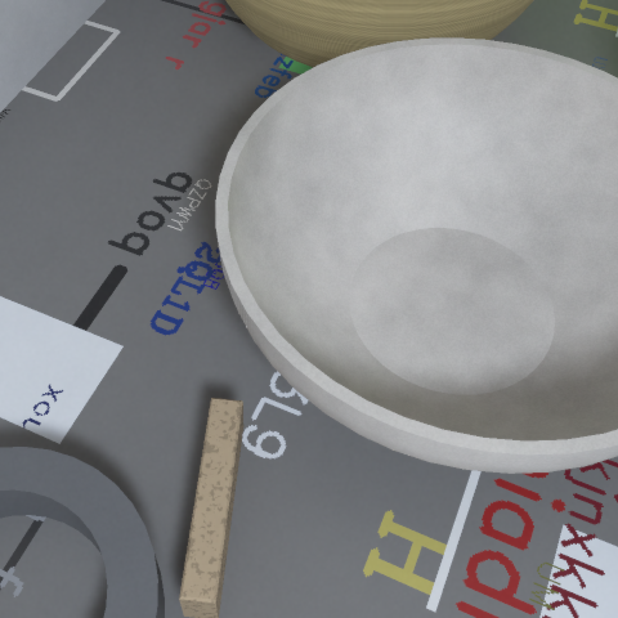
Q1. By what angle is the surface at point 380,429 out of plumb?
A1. Roughly 4°.

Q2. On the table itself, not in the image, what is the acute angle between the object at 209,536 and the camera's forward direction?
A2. Roughly 0°.

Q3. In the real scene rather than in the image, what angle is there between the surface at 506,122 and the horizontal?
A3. Roughly 55°.

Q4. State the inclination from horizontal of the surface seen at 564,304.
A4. Roughly 29°.

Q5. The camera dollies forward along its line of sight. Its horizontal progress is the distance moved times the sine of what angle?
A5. Roughly 35°.

